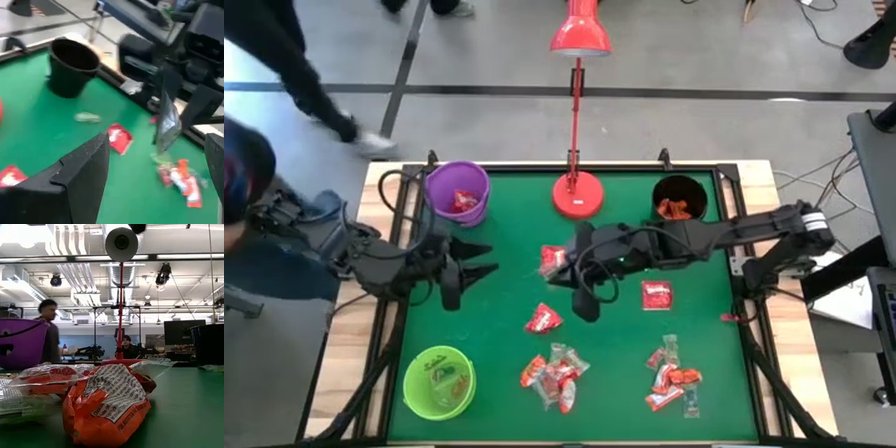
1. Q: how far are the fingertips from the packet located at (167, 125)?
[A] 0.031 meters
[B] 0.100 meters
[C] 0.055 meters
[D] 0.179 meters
[B] 0.100 meters
